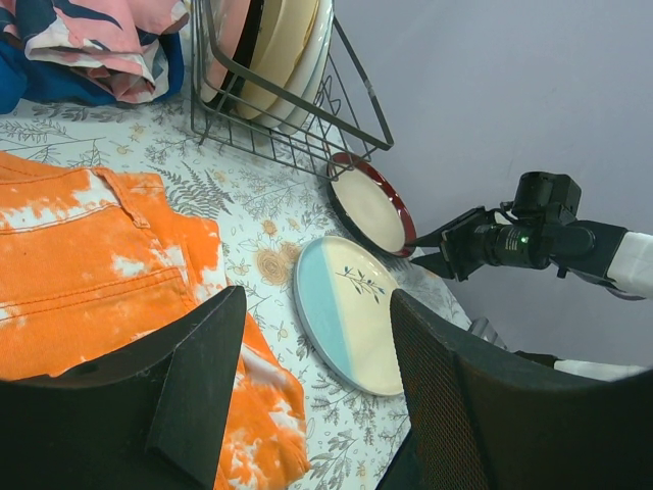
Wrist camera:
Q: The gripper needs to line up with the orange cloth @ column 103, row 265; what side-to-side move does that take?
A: left: 0.144 metres
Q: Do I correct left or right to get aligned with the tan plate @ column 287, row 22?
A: left
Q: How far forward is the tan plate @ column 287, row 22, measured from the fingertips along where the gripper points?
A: roughly 0.379 metres
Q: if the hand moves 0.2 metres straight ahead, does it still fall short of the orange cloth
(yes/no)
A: no
